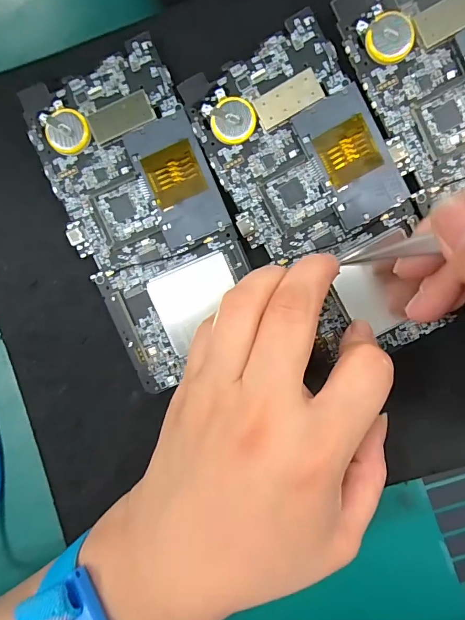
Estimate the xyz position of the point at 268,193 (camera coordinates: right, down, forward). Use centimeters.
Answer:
(1.7, -5.5, 18.5)

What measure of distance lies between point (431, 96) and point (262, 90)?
0.248ft

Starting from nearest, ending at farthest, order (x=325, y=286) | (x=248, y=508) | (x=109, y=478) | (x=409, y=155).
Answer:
(x=248, y=508) → (x=325, y=286) → (x=409, y=155) → (x=109, y=478)

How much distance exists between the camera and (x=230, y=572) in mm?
137

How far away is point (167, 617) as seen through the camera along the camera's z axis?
5.30 inches

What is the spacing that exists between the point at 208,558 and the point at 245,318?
0.278 ft

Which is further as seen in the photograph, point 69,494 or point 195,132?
point 69,494

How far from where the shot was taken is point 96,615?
0.135 metres

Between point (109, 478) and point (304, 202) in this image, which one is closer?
point (304, 202)

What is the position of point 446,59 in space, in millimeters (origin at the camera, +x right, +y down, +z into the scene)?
(94, -110, 173)

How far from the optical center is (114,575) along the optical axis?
0.141 m

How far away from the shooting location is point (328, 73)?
178 mm

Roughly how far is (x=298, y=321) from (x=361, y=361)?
27 mm

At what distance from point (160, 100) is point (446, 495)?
238 mm

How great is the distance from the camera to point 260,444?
0.429 feet

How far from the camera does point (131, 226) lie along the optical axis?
0.190 meters

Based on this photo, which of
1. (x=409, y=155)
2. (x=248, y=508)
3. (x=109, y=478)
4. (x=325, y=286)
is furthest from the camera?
(x=109, y=478)

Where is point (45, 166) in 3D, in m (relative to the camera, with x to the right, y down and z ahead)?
(-0.088, -0.068, 0.187)

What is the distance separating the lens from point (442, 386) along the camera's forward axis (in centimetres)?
18.7

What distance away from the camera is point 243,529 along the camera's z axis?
5.26 inches

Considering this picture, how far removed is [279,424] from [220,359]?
0.033 metres

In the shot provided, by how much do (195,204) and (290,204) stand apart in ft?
0.147

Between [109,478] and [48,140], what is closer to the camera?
[48,140]
